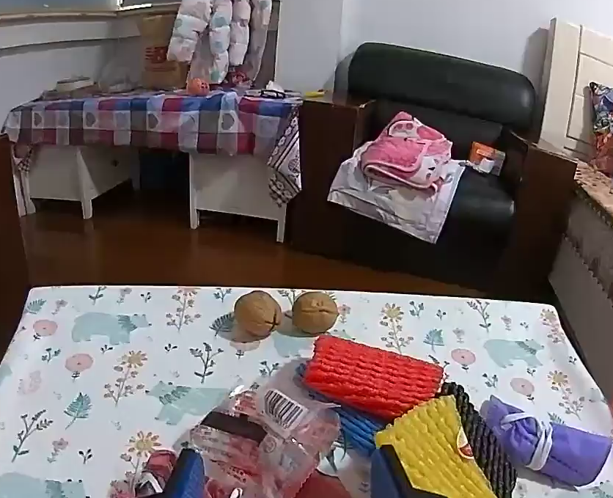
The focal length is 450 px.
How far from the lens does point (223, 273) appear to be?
4.903 feet

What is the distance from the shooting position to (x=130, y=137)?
1.62 m

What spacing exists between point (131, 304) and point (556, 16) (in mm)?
2208

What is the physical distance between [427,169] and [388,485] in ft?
4.47

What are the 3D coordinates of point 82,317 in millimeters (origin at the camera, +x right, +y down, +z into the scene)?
(-192, 52, 353)

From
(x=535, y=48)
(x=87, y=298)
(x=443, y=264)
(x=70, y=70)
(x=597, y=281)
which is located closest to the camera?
(x=87, y=298)

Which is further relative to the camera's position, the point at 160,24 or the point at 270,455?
the point at 160,24

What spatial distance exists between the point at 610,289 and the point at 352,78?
1.35 m

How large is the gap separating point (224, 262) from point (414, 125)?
0.86 metres

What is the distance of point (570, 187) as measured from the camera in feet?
4.27

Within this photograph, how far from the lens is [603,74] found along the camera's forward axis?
160.7 centimetres

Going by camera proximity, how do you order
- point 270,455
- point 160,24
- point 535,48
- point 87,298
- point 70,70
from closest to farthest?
point 270,455
point 87,298
point 160,24
point 535,48
point 70,70

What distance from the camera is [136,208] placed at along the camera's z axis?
197.3cm

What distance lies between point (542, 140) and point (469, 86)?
39.3 centimetres

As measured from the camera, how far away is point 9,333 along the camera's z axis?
39.99 inches

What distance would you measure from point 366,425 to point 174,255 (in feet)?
4.64

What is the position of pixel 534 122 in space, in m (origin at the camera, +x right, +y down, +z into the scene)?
(1.001, -0.607, 1.788)

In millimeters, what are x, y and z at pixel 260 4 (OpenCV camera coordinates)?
(-177, -1048, 1713)

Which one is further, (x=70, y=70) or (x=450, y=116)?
(x=70, y=70)

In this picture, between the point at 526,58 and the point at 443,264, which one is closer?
the point at 443,264

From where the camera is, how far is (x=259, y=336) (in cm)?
36.0

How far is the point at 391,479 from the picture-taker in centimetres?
9.5

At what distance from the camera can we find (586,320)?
1101mm
